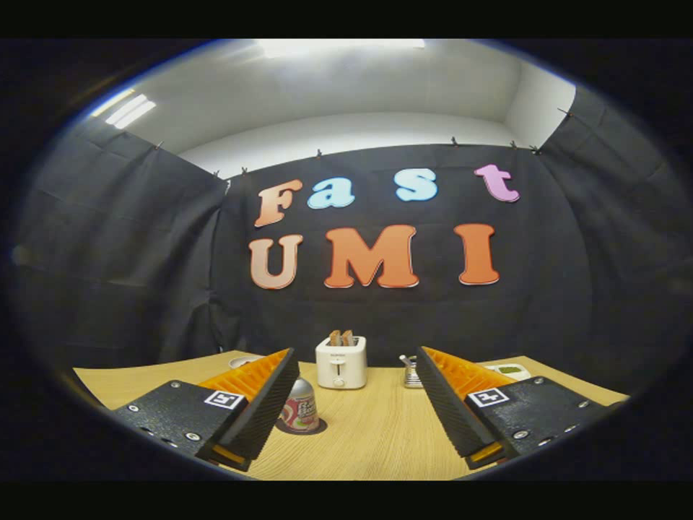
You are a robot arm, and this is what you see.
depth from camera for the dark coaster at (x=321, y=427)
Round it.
I'd estimate 35 centimeters.
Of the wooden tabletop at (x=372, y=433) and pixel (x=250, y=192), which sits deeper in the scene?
Pixel (x=250, y=192), by depth.
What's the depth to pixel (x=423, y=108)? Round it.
About 165 centimeters from the camera.
